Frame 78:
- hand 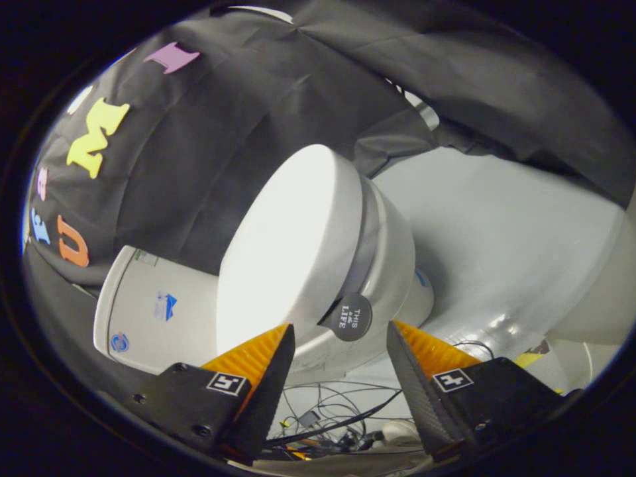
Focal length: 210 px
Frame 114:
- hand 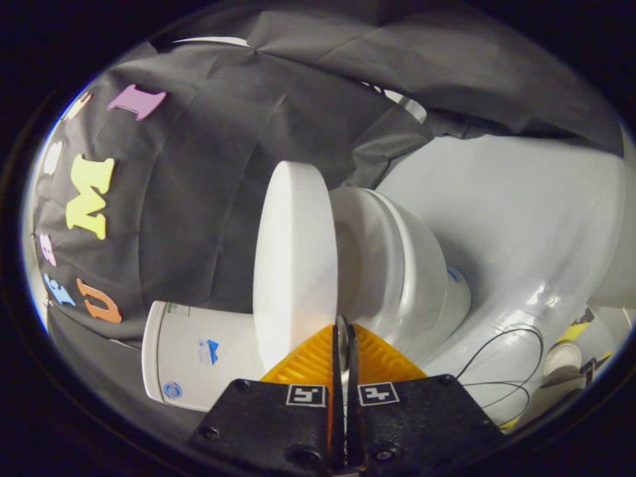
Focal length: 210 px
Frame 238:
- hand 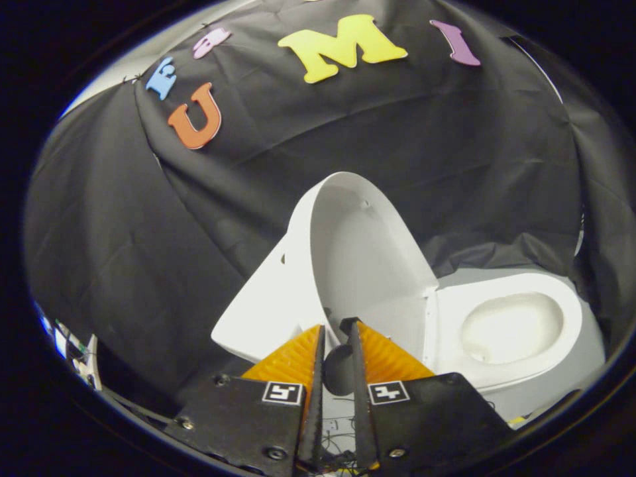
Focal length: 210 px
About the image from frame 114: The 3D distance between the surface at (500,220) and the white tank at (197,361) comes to 82.7 cm.
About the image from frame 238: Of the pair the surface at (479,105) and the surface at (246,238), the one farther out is the surface at (246,238).
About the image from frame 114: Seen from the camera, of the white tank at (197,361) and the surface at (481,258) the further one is the surface at (481,258).
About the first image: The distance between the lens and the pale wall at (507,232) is 37.1 cm.
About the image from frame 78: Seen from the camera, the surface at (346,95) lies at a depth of 65.4 cm.
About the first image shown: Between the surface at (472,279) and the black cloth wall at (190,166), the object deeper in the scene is the black cloth wall at (190,166).
